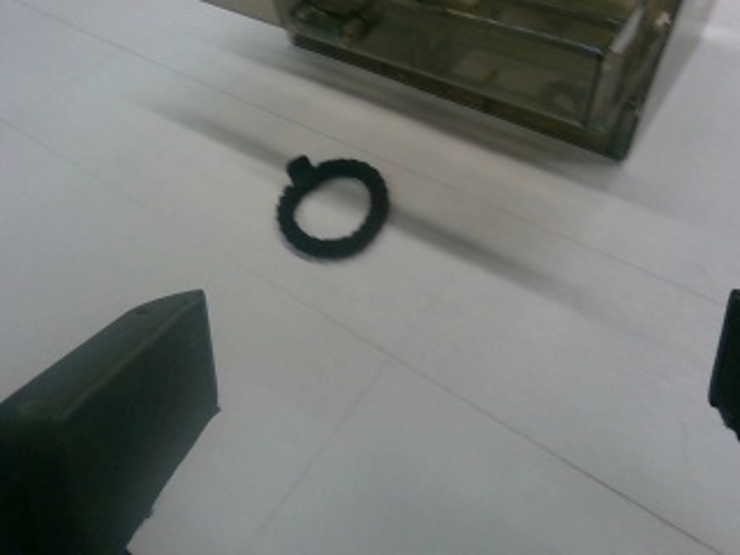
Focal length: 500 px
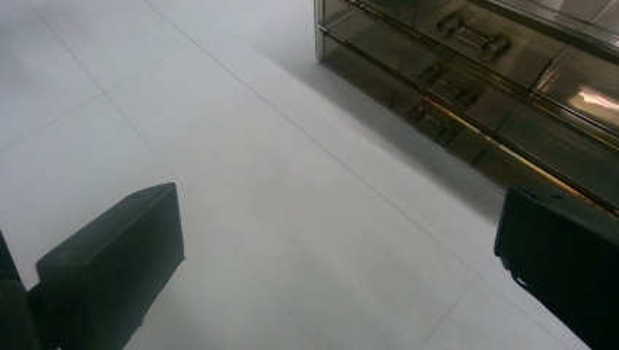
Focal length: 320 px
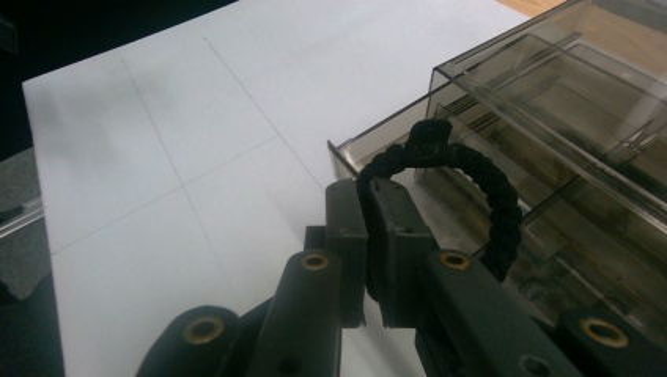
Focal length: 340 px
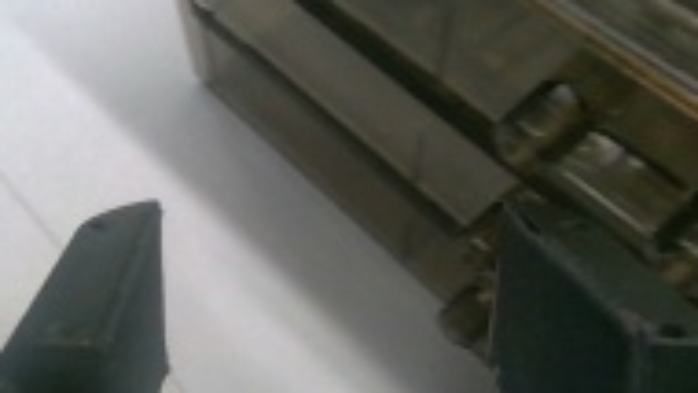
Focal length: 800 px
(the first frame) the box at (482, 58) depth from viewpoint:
7 inches.
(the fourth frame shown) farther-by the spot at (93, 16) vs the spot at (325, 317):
2 inches.
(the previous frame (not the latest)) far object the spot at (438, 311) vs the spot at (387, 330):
The spot at (387, 330).
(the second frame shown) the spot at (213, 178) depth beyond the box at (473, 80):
2 inches.
